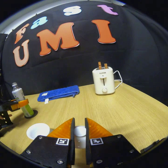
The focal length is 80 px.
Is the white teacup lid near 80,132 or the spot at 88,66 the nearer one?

The white teacup lid near 80,132.

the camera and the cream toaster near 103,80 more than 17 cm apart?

Yes.

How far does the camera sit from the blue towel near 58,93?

21.6 in.

